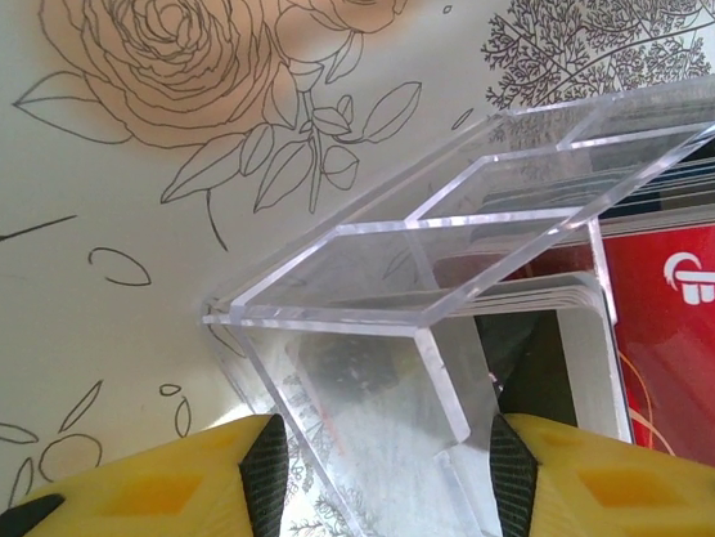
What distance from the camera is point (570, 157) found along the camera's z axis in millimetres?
95

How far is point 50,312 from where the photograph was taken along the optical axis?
83mm

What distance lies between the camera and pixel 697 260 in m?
0.077

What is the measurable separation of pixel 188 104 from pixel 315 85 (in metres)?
0.026

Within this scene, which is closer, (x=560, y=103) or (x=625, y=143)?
(x=625, y=143)

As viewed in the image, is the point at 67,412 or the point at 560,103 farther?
the point at 560,103

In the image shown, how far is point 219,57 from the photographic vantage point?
3.58 inches

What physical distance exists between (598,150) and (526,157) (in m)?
0.015

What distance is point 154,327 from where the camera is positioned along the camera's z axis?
0.304ft

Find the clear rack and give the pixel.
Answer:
(351, 265)

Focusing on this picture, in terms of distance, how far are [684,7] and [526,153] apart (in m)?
0.136

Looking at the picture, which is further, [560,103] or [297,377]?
[560,103]

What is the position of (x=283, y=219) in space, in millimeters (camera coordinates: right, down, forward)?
(-15, -10, 103)

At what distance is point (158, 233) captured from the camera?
9.1cm

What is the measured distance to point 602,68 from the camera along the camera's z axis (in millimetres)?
156

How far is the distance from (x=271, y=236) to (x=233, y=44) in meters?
0.037

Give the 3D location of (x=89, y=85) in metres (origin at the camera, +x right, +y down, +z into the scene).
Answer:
(-0.043, -0.029, 0.081)

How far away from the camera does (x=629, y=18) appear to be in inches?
6.32
